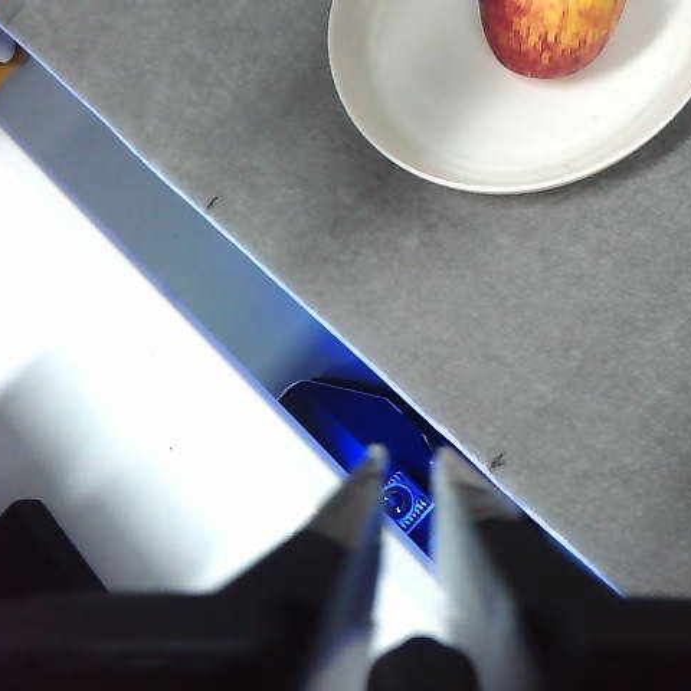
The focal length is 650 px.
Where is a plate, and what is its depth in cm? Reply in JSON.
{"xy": [423, 87], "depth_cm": 35.9}
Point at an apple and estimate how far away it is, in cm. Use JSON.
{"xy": [546, 39], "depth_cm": 29.7}
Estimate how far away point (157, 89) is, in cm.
40.3
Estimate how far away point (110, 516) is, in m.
0.357
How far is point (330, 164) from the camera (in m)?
0.364
